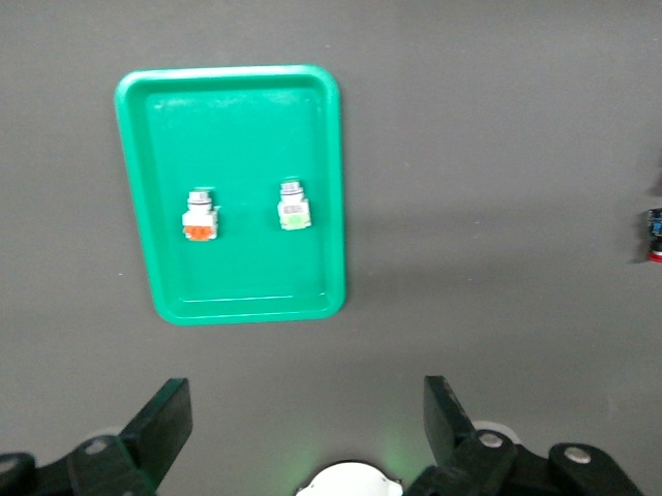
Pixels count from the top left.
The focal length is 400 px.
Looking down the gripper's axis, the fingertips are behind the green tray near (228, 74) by 33.4 cm.
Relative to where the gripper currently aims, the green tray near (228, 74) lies 11.7 cm to the left and 24.6 cm up.
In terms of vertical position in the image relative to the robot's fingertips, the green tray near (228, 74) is further up.
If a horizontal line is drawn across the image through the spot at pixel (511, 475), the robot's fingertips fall above it.
